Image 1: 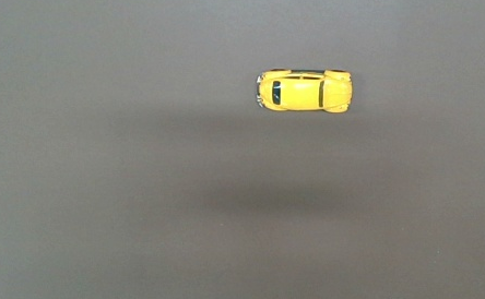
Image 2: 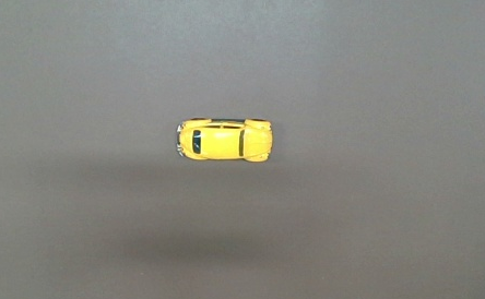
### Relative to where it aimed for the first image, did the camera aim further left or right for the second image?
Right.

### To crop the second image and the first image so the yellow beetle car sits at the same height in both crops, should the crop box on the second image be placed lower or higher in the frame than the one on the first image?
Lower.

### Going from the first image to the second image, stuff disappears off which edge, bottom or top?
Bottom.

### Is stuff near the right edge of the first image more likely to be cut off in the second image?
No.

